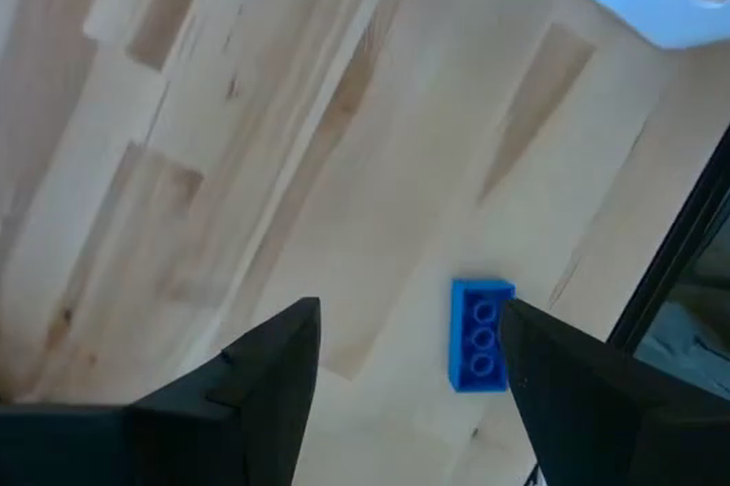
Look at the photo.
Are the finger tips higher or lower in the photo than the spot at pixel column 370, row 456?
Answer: Higher.
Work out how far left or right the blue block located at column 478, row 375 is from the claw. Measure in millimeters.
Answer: 51 mm right.
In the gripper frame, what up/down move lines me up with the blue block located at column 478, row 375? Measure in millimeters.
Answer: 111 mm down.
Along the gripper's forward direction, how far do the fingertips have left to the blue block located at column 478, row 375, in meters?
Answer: Approximately 0.129 m.
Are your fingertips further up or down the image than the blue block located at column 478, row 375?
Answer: Up.
